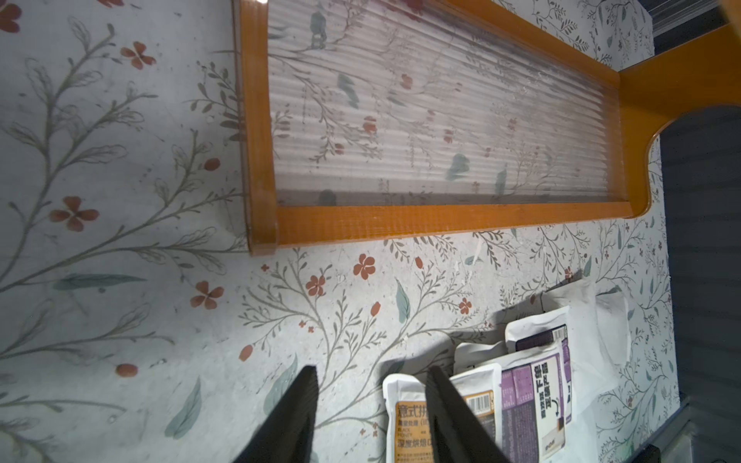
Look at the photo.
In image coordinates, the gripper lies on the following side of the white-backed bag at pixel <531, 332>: left.
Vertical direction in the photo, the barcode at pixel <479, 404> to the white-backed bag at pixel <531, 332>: up.
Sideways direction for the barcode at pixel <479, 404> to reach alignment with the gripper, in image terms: left.
